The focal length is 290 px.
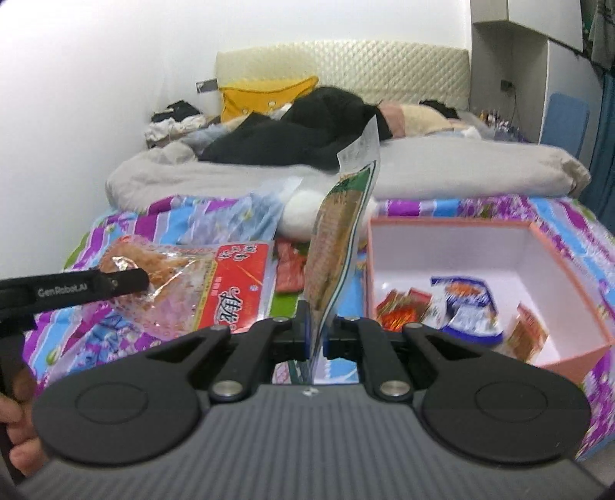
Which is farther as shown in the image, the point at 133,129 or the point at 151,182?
the point at 133,129

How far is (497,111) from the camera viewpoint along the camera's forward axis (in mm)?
1678

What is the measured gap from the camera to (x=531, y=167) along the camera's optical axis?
724 mm

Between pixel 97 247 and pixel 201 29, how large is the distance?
1786mm

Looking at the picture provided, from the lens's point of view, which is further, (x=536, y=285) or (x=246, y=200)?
(x=246, y=200)

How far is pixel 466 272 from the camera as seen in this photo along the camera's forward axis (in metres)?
0.496

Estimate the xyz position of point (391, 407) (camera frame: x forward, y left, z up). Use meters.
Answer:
(0.050, -0.016, -0.034)

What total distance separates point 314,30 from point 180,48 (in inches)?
39.19

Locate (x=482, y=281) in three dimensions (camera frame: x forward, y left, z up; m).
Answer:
(0.467, -0.321, -0.080)

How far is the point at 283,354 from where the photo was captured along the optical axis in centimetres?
8.9

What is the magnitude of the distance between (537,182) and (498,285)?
0.511 meters

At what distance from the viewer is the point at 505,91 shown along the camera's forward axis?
1.579 meters

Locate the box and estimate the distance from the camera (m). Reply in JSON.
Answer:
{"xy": [544, 282], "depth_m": 0.374}

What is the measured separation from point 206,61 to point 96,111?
949mm

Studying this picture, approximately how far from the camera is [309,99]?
3.089 feet

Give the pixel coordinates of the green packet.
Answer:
[334,245]

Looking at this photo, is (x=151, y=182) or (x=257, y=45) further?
(x=257, y=45)

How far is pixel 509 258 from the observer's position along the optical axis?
18.41 inches

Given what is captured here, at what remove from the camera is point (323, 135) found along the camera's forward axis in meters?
0.889
